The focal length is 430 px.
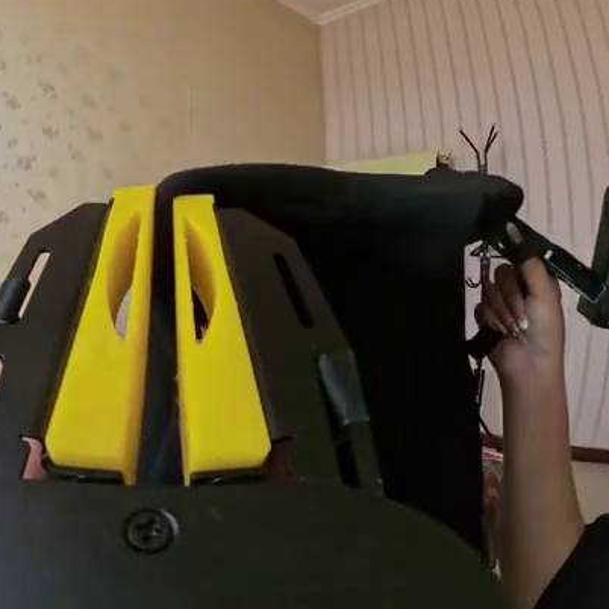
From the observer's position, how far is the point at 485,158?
10.319ft

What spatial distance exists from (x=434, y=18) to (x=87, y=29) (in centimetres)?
292.0

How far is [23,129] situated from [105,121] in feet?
1.78

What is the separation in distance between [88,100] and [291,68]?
2099mm

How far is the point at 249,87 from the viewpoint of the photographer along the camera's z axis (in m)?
3.16

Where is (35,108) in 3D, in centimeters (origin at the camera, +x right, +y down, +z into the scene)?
(-148.9, -107.6, 188.1)

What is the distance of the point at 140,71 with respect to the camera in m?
2.37

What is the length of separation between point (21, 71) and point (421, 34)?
327.8 centimetres

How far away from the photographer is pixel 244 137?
10.441 feet

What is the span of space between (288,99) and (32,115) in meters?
2.33

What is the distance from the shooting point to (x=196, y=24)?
2.65m

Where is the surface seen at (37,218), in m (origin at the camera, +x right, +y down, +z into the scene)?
(-1.455, -0.426, 1.990)

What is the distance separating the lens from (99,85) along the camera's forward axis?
2162 mm

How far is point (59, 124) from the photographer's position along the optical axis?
2.02 metres

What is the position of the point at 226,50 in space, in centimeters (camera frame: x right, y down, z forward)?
(-53.3, -197.9, 292.6)

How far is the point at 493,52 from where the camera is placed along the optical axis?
297.6cm

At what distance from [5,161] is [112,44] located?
1078 millimetres

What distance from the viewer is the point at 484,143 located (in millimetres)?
3168
